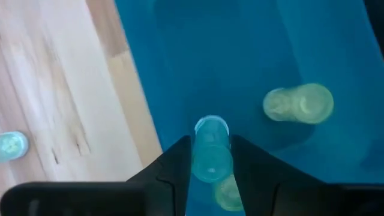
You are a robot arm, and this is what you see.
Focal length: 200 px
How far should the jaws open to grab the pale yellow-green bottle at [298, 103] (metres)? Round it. Approximately 0.02 metres.
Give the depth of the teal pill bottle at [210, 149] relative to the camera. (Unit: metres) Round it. I'd say 0.09 metres.
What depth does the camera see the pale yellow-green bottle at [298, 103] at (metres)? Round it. Around 0.11 metres.
